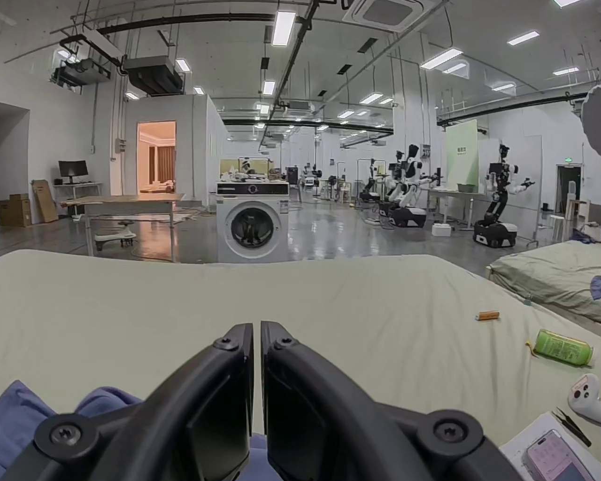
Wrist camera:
- What's the depth of the surface at (86,166) in this frame?
- Around 454cm
- Let me check the distance from the surface at (80,53) to the surface at (86,166).
- Around 272cm
- What is the depth value of the surface at (318,303)?
- Around 71cm
- how far is the surface at (318,303) from the surface at (396,388) in real life
- Around 34cm
- Is the surface at (215,158) more than 900cm from where the picture was taken?
- No
- What depth does the camera see the surface at (211,40) at?
- Around 614cm
- Estimate depth: the surface at (318,36).
- Around 624cm
- The surface at (80,53) closer than 790cm to the lens?
- Yes
